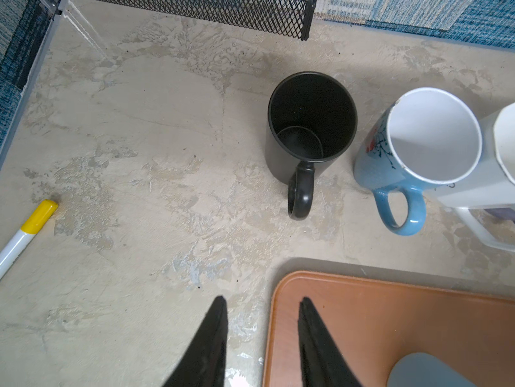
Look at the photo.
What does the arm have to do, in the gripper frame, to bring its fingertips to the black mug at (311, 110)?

It's 0.050 meters to the right, 0.050 meters up and 0.195 meters forward in the gripper's frame.

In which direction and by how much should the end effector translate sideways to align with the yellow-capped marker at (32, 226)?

Approximately 0.265 meters to the left.

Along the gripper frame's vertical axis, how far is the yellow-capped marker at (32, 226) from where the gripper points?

Go 0.059 meters down.

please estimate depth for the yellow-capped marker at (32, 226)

I'd say 0.243 meters.

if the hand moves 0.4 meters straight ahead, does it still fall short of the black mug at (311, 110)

no

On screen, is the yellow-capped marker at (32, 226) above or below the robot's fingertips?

In the image, the yellow-capped marker at (32, 226) is above the robot's fingertips.

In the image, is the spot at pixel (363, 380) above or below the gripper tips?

In the image, the spot at pixel (363, 380) is below the gripper tips.

